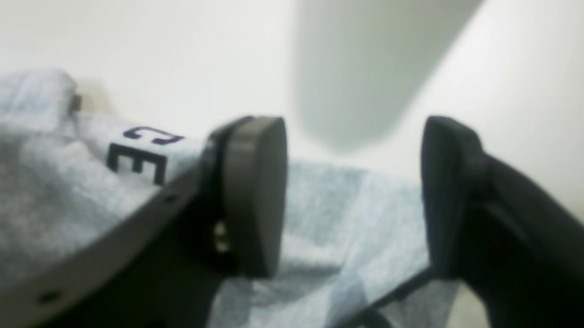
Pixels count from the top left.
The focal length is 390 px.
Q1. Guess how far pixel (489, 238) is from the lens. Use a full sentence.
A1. The depth at pixel (489, 238) is 2.9 inches.

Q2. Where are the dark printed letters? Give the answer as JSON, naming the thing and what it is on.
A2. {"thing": "dark printed letters", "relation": "on", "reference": "grey fabric"}

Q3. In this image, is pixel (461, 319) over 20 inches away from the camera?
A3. No.

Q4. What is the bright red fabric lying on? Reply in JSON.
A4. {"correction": "the fabric is light grey, not bright red", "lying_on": "a white surface"}

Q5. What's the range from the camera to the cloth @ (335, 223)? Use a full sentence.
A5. The cloth @ (335, 223) is at a depth of 8.1 inches.

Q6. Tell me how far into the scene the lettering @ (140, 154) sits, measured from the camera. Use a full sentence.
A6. The lettering @ (140, 154) appears at a camera distance of 9.0 inches.

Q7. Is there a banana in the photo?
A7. No, there isn't one in view.

